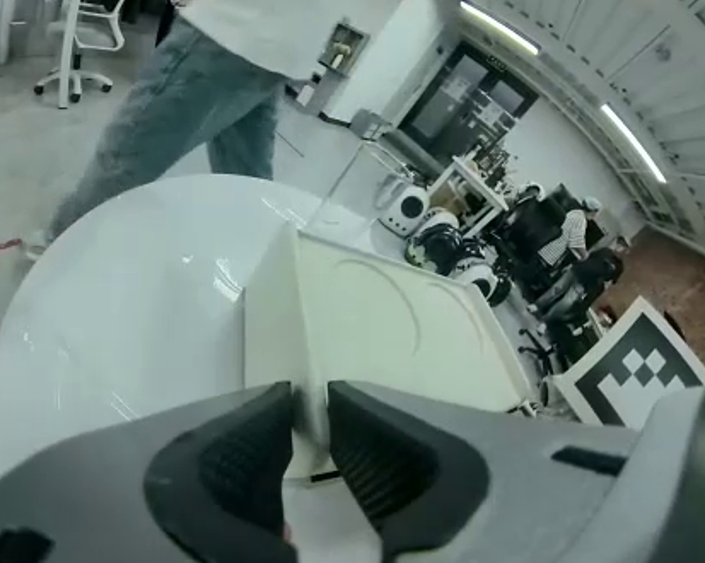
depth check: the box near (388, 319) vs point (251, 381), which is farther The box near (388, 319), by depth.
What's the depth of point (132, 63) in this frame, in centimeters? Close to 131.7 cm.
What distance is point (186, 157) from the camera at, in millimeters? Roughly 1195 mm.
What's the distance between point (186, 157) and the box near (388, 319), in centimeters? Roughly 158.1 cm.
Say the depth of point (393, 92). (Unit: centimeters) About 383.1 cm.
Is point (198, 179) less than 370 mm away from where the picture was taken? yes
